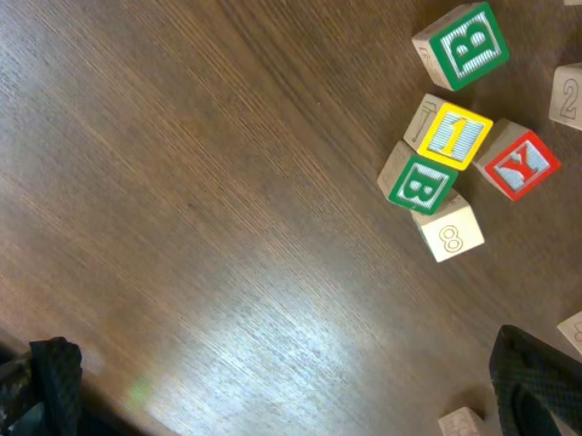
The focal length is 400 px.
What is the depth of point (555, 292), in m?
0.284
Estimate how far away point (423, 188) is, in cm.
22.2
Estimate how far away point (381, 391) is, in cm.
33.7
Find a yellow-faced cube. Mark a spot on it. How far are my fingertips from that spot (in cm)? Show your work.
Where the fingertips would meet: pixel (269, 358), depth ≈ 9.5 cm
Yellow-faced cube: pixel (446, 132), depth ≈ 20.8 cm
Forward = object depth - fingertip depth = 20.8 - 9.5 = 11.3 cm
Right of the fingertips ≈ 9.3 cm
Down from the fingertips ≈ -8.0 cm
Straight-line distance = sqrt(forward^2 + right^2 + down^2) = sqrt(11.3^2 + 9.3^2 + (-8.0)^2) = 16.7 cm
